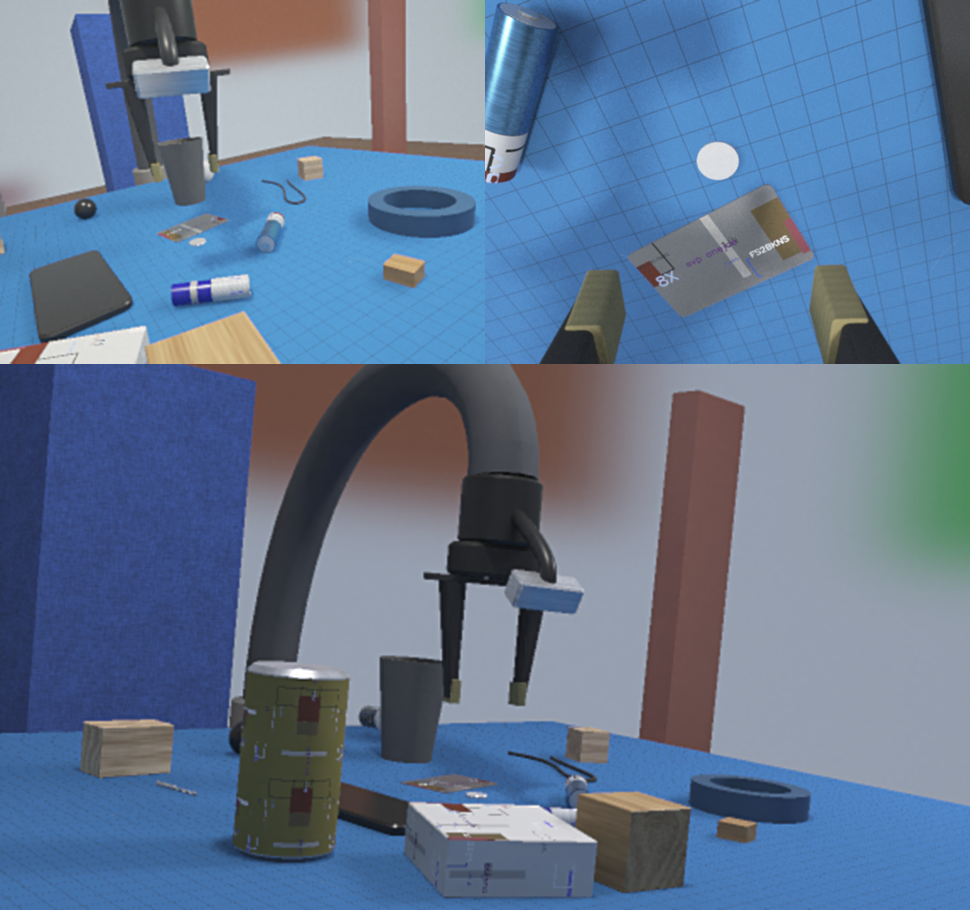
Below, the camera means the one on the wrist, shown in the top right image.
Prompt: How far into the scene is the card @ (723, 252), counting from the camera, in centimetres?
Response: Along the camera's viewing axis, the card @ (723, 252) is 21.8 centimetres out.

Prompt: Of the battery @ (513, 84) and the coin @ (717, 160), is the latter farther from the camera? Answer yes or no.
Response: yes

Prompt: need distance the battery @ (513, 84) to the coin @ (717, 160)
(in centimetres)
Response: The straight-line distance between the battery @ (513, 84) and the coin @ (717, 160) is 8.8 centimetres.

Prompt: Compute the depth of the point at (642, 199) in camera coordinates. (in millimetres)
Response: Looking through the camera, the point at (642, 199) is about 202 millimetres away.

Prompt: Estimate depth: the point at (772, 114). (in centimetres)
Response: From where the picture was taken, the point at (772, 114) is about 18.3 centimetres away.

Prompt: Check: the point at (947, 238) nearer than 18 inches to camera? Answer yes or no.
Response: yes

